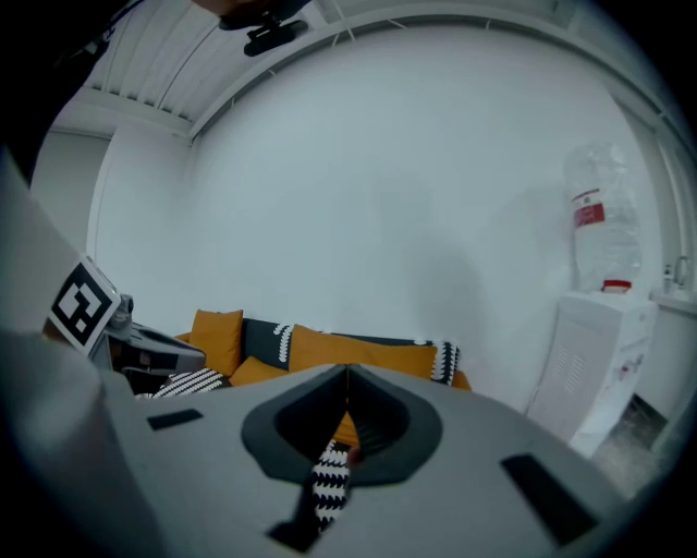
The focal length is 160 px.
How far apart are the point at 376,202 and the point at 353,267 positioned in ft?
0.898

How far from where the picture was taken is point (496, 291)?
0.471 meters

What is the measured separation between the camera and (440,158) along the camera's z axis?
0.492 m

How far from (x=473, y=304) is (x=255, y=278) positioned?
41.83 inches

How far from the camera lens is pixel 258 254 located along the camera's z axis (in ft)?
2.782

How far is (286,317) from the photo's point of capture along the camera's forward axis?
80.7 cm

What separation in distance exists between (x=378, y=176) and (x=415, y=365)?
688mm

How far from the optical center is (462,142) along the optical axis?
1.471 ft

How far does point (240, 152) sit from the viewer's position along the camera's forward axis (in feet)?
2.918

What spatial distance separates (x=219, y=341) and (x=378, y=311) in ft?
2.926

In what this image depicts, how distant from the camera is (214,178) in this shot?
103.6 cm

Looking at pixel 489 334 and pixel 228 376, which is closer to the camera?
pixel 489 334

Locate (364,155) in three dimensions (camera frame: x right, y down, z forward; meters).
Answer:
(0.054, -0.527, 0.593)

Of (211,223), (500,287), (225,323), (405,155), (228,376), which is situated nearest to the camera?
(500,287)

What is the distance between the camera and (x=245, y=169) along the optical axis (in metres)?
0.864

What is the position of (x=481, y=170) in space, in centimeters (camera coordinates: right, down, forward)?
(47.9, -40.4, 44.1)

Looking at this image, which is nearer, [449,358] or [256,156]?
[449,358]

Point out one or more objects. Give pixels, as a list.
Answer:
- water bottle [598,234]
